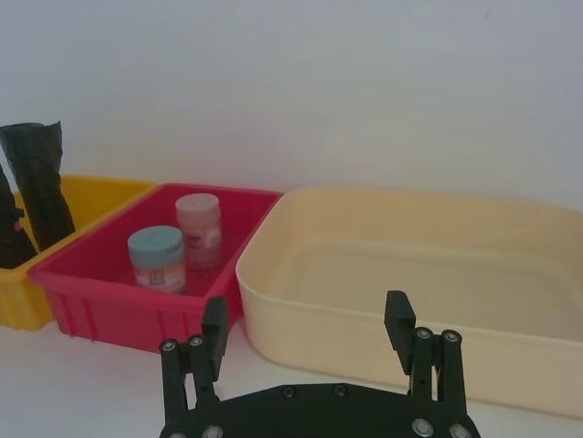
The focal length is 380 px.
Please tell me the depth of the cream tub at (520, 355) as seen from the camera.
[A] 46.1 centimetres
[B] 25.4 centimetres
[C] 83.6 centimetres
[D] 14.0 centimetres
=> [B]
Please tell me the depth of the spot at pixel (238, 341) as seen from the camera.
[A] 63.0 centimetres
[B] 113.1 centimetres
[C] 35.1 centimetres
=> [C]
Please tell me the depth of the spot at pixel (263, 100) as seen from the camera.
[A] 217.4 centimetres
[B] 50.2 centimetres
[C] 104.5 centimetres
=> [B]
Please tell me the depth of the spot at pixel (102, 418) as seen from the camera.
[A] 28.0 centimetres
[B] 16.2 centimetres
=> [A]
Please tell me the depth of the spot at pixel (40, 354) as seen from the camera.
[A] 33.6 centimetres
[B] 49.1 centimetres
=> [A]
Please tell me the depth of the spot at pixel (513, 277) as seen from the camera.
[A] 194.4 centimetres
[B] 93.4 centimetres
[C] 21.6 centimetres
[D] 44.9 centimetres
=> [D]
